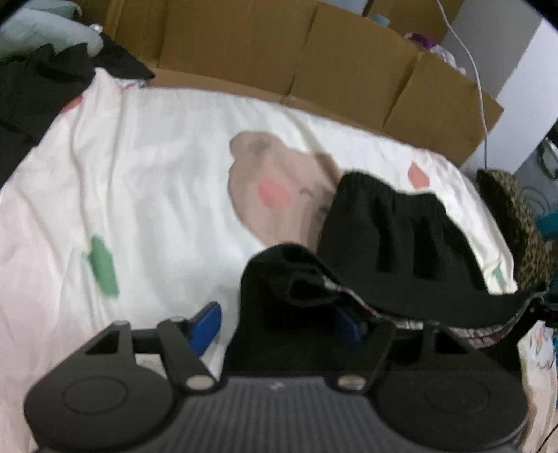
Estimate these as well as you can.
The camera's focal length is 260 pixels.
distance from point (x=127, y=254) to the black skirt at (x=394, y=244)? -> Around 234 millimetres, point to point.
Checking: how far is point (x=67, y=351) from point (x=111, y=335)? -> It's about 115 millimetres.
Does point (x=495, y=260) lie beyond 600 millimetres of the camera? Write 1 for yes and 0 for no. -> 0
